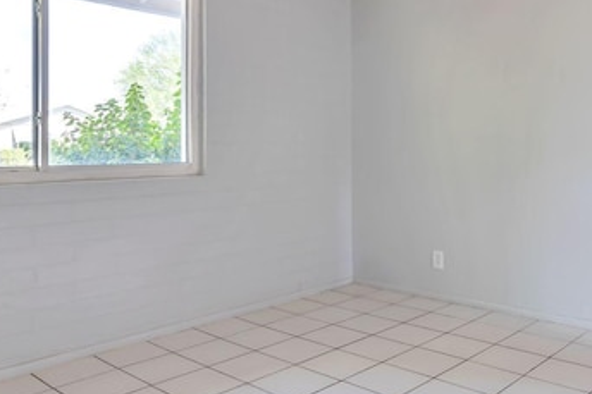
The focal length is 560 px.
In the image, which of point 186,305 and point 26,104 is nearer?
point 26,104

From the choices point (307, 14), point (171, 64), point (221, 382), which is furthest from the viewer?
point (307, 14)

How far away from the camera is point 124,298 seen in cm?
348

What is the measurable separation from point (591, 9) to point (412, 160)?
168 centimetres

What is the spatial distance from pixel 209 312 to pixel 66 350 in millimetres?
918

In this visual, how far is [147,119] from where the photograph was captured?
359 cm

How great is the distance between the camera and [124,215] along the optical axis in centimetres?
343

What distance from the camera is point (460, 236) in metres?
4.11

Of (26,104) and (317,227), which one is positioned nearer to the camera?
(26,104)

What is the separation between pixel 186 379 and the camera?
297 cm

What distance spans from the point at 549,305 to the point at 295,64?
2.52m

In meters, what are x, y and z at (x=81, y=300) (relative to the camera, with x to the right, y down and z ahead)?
(-1.18, 0.56, 3.29)

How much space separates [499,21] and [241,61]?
6.04ft

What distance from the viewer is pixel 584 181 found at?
11.2 feet

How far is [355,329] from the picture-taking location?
12.0ft

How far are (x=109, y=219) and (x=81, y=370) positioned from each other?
813 millimetres

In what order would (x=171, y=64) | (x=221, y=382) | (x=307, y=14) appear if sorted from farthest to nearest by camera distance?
(x=307, y=14), (x=171, y=64), (x=221, y=382)

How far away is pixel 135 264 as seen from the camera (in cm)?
351

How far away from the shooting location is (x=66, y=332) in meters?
3.25

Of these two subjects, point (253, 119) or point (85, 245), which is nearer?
point (85, 245)

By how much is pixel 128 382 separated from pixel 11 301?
726 millimetres

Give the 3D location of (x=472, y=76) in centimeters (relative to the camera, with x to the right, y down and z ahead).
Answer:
(129, -88, 391)

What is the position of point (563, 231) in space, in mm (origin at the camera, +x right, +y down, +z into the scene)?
(1755, 224, 3554)
